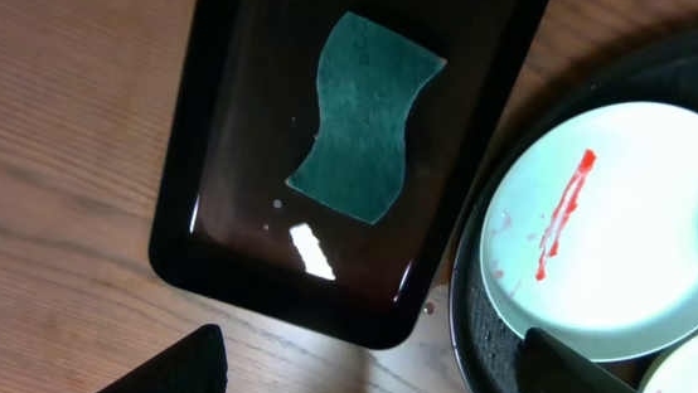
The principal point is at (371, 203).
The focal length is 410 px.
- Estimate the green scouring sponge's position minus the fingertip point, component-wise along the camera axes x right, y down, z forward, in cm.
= (0.5, -11.4, 14.9)
